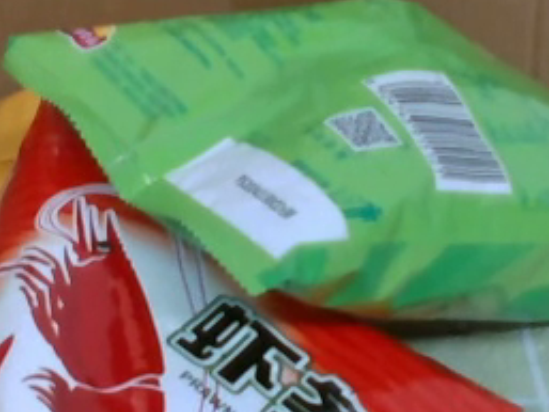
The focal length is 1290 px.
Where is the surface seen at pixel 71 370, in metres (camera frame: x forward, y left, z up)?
(0.290, 0.046, -0.037)

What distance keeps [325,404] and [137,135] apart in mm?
85

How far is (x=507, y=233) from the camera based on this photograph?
334mm

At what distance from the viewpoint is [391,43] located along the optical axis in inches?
14.06

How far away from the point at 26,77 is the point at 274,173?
0.091 m

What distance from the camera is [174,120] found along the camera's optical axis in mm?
338

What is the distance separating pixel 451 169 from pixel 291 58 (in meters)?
0.057

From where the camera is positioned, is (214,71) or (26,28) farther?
(26,28)

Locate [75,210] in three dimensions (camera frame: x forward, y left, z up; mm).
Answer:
(341, 52, -1)

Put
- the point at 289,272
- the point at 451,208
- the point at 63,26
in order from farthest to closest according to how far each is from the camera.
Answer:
the point at 63,26 > the point at 451,208 > the point at 289,272

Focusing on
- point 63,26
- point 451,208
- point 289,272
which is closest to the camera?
point 289,272

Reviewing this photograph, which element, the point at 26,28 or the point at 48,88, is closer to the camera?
the point at 48,88

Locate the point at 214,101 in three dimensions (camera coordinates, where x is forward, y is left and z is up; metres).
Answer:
(0.342, 0.016, 0.027)

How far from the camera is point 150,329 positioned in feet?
1.016

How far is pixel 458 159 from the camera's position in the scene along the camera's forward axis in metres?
0.329

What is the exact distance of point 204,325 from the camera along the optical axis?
0.319 metres

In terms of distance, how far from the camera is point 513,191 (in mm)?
338

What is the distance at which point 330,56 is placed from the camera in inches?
13.80

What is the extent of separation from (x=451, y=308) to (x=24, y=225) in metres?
0.114

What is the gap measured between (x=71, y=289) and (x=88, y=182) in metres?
0.047

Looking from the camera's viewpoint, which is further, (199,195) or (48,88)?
(48,88)

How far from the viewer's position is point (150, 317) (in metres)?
0.313

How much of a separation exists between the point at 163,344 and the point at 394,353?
0.069m
